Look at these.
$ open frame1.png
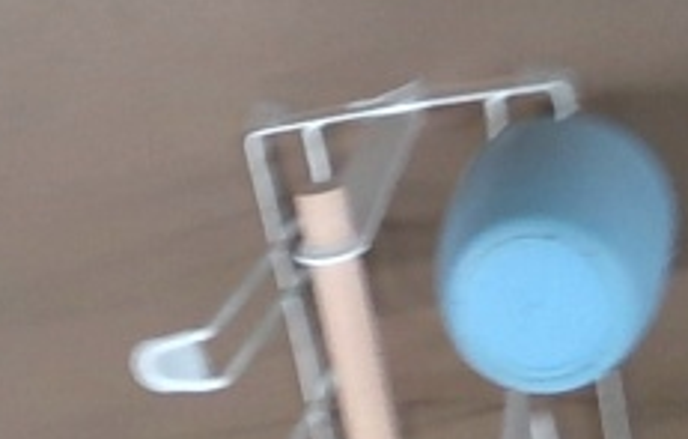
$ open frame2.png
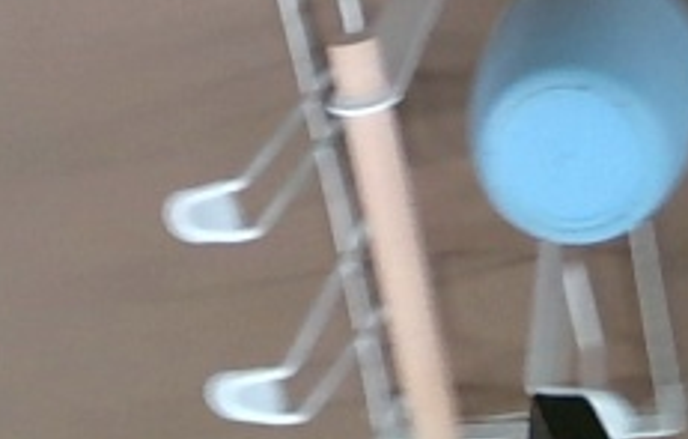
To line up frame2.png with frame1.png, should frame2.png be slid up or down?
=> Down
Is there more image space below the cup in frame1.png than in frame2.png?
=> No
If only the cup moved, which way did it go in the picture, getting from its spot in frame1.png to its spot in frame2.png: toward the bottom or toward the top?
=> Toward the top
